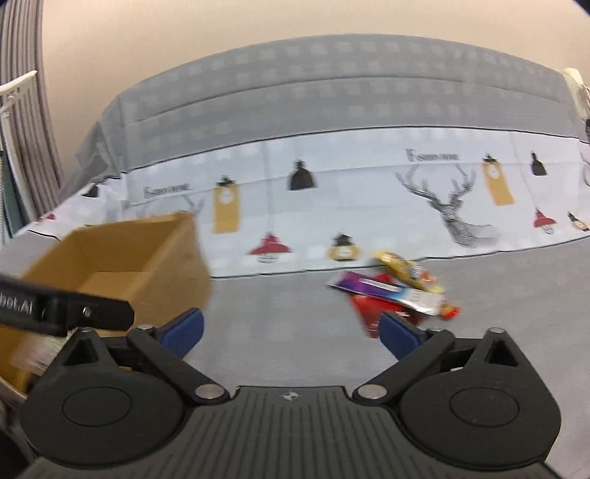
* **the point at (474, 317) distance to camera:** 309 mm
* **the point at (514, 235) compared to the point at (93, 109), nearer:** the point at (514, 235)
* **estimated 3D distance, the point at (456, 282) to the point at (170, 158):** 656 mm
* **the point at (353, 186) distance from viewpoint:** 548 mm
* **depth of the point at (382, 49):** 508 mm
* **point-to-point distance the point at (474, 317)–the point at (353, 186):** 350 mm
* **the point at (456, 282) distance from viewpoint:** 378 mm
